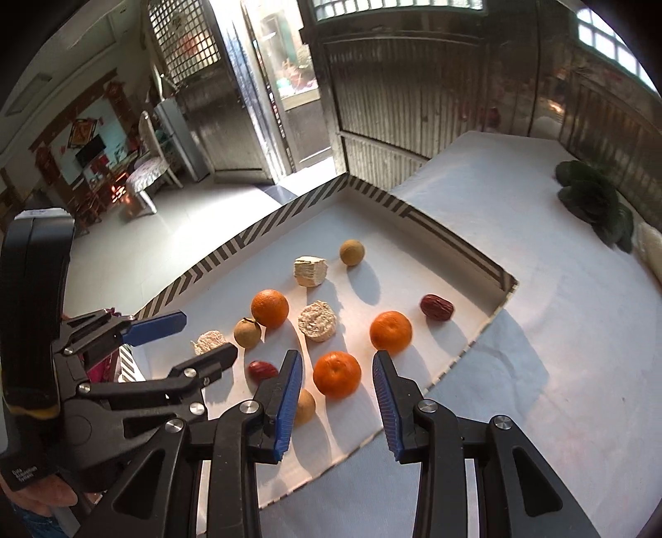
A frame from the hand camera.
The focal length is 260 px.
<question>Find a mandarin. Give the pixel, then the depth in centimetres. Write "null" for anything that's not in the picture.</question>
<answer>[337, 375], 16 cm</answer>
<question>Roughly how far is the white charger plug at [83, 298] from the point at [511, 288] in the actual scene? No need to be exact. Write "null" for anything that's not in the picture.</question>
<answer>null</answer>
